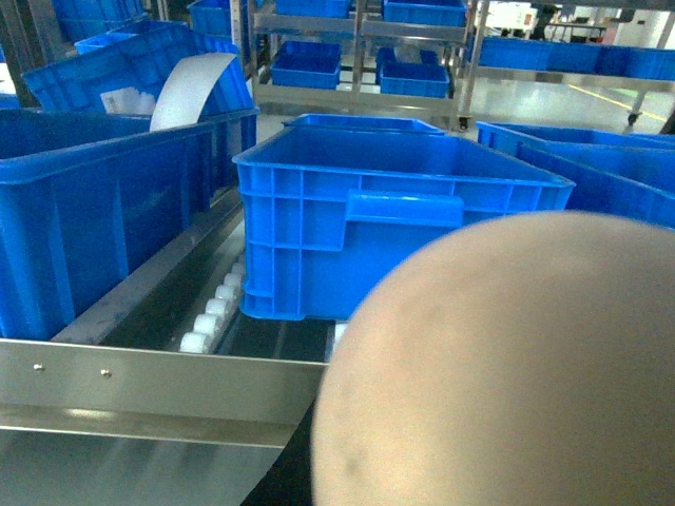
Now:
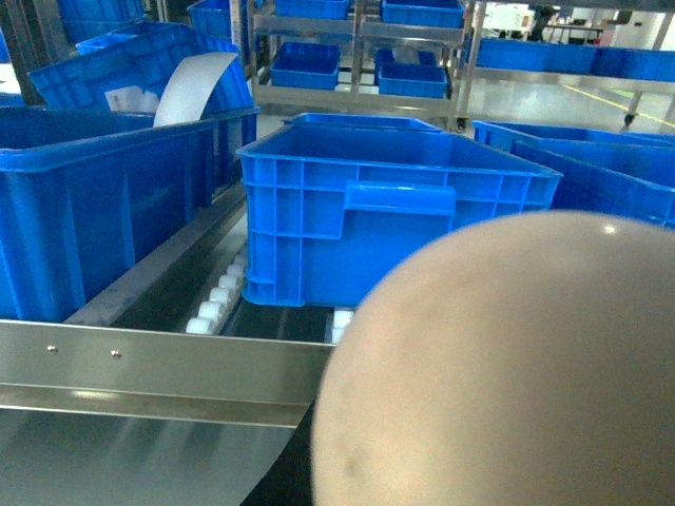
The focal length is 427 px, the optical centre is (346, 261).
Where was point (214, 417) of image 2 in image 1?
[209, 437]
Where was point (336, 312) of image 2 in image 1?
[337, 326]
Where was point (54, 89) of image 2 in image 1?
[48, 90]
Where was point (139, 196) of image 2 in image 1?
[133, 204]
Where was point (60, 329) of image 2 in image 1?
[47, 347]
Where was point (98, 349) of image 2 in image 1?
[87, 368]
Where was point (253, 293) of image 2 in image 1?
[251, 306]
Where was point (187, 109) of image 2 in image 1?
[184, 111]
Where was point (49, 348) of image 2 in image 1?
[35, 367]
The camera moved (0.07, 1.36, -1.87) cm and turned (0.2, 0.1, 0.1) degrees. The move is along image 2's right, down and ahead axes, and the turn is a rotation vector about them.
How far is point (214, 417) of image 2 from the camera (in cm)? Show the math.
Match in image 1: (209, 437)
Lens distortion: small
With the camera's turn undone = (209, 437) rotated by (-0.2, -0.1, -0.1) degrees = (208, 439)
Disparity in y = 439 - 417 = 22 px
Pixels from centre = 439 - 261 = 178 px
Depth = (focal length × move down - pixels from centre × move ahead) / disparity = (427 × 1.36 - 178 × (-1.87)) / 22 = (580.72 - (-332.86)) / 22 = 913.58 / 22 = 41.5 cm
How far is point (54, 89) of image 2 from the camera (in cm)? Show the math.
Match in image 1: (48, 90)
Lens distortion: small
With the camera's turn undone = (48, 90) rotated by (-0.2, -0.1, -0.1) degrees = (47, 92)
Disparity in x = 47 - 54 = -7 px, too small to triangulate
Estimated depth ≈ 81.6 cm
